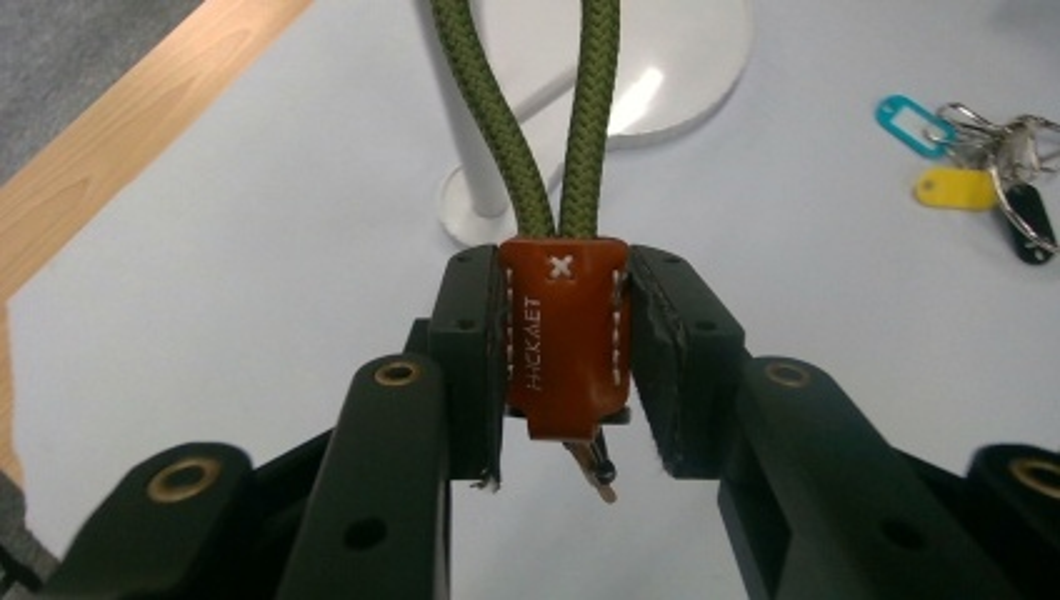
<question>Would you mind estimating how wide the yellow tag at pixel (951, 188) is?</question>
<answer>From the image, the width of the yellow tag at pixel (951, 188) is estimated at 2.3 centimetres.</answer>
